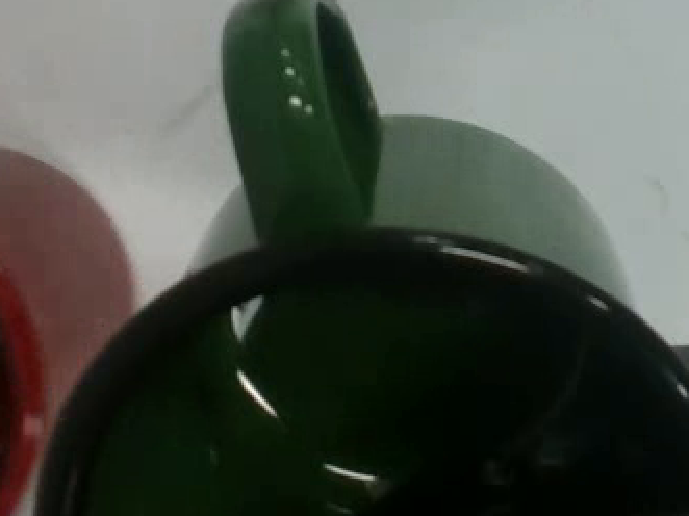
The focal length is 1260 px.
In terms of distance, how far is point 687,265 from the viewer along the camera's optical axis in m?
0.326

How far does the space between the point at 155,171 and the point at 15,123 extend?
3.9 cm

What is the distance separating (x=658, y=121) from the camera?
31.9cm

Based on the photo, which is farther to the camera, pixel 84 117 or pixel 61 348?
pixel 84 117

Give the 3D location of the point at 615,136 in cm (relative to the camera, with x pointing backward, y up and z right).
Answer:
(-32.2, 3.2, 7.0)

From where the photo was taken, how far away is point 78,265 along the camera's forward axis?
12.32 inches

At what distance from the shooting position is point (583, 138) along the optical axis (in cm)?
32.3

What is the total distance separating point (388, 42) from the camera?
32.4cm

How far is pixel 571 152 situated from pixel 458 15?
0.152ft

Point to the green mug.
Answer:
[404, 313]

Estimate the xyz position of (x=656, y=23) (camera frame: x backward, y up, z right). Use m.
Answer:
(-0.315, 0.060, 0.080)

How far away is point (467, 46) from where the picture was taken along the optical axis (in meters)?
0.322

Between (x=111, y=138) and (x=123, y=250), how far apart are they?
0.030 m

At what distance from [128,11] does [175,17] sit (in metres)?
0.013

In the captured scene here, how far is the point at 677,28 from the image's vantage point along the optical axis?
314 millimetres

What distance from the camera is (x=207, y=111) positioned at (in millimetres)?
333
